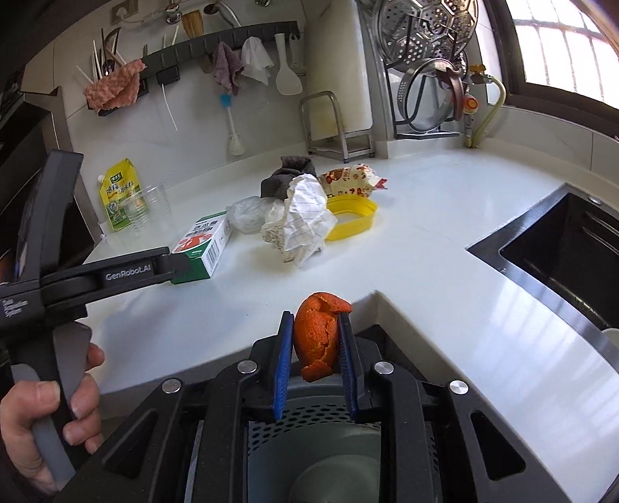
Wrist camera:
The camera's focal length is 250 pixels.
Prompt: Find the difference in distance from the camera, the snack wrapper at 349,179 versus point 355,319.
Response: Around 10.6 cm, I think.

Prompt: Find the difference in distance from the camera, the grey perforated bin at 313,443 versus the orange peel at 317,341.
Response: Around 13.6 cm, I think.

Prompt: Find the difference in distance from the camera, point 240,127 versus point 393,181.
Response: Around 23.0 cm, I think.

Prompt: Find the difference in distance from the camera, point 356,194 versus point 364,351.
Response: Around 19.3 cm, I think.

